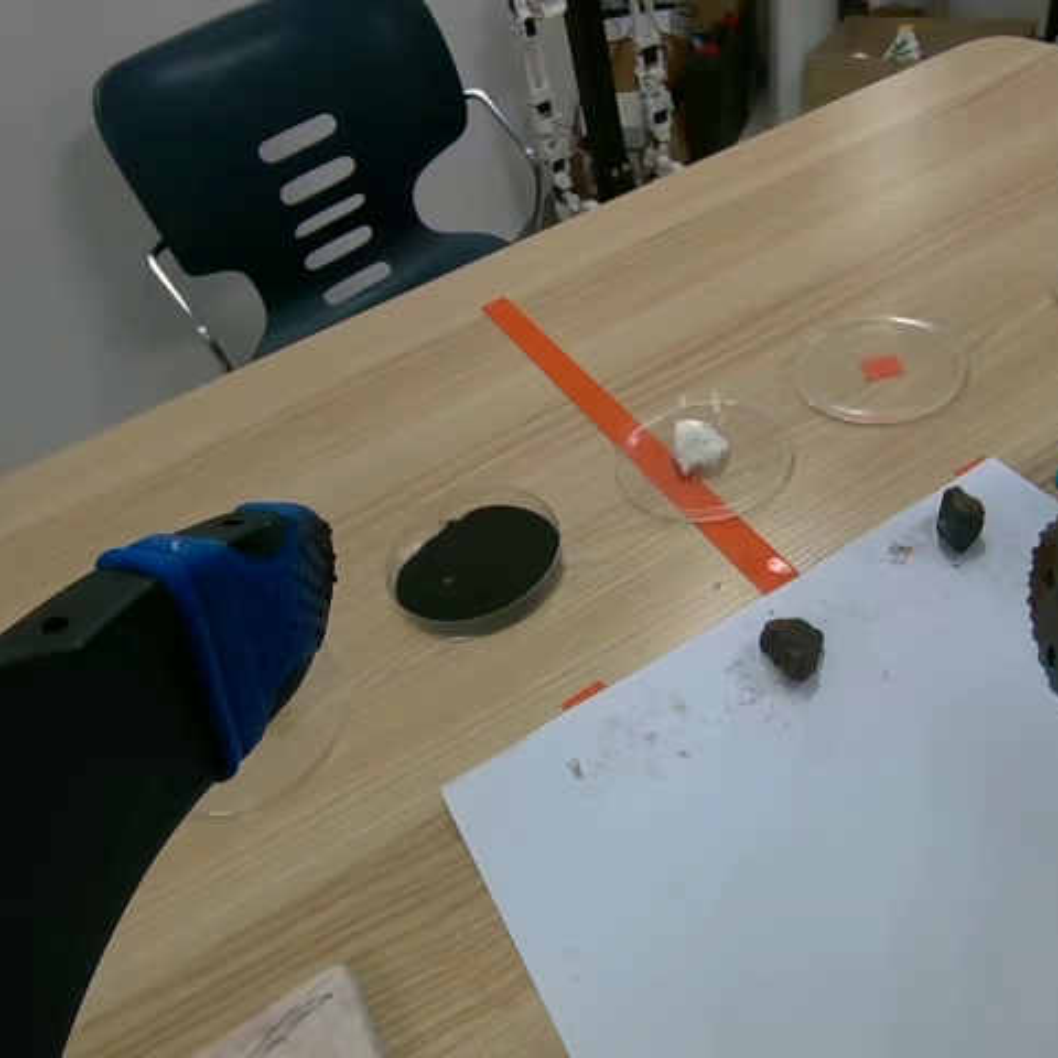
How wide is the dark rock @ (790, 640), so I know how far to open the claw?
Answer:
Roughly 23 mm
